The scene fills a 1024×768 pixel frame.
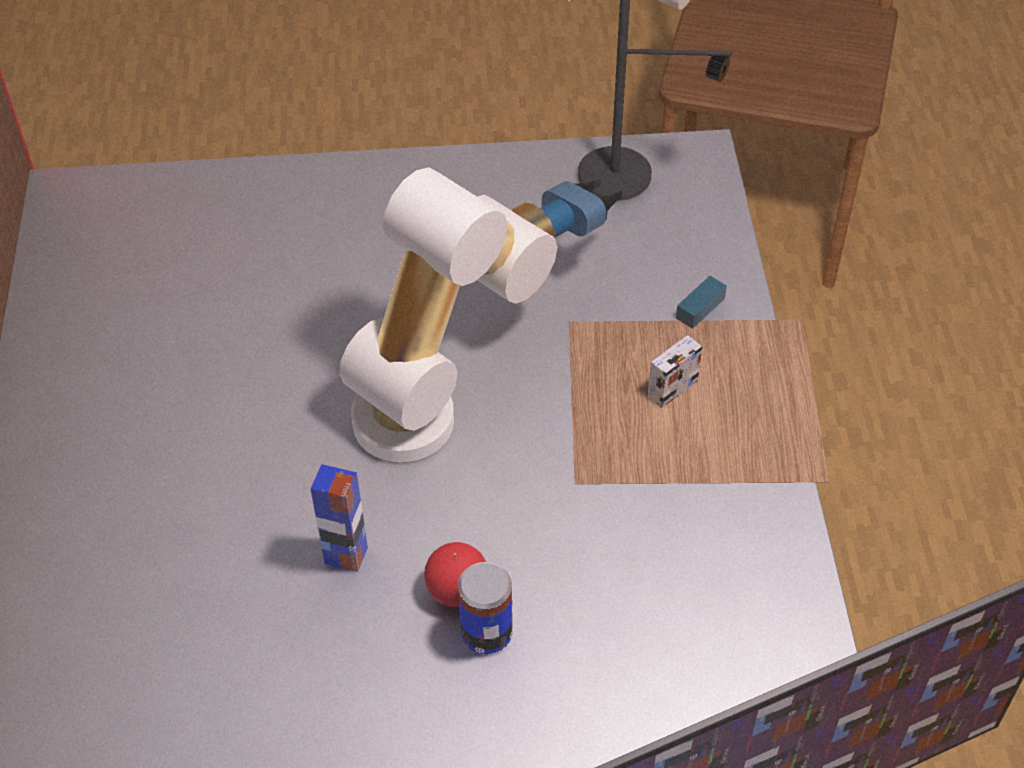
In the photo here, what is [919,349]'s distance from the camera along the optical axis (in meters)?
3.243

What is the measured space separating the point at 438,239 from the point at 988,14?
2.511 meters

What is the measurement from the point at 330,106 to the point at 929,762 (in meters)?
2.066

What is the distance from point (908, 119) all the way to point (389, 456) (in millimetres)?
2053

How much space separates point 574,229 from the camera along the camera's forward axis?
88.44 inches

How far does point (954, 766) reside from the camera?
265.5cm

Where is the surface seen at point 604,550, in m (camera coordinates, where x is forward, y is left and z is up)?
(2.058, -0.123, -0.222)

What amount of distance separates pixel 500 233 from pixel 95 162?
6.294 ft

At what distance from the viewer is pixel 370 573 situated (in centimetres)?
203.8

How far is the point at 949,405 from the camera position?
10.331 ft

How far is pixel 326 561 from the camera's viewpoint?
2.041 m

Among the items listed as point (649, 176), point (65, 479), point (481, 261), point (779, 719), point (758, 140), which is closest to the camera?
point (779, 719)

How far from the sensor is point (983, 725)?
1.747 meters

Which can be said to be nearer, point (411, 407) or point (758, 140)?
point (411, 407)

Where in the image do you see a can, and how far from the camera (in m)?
[485,608], 1.868 m

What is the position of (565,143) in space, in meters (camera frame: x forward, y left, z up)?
(2.559, -0.089, 0.399)

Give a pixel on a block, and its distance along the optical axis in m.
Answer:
(701, 302), 2.294 m

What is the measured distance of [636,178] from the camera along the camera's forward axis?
2.485 m

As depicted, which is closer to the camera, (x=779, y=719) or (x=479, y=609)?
(x=779, y=719)
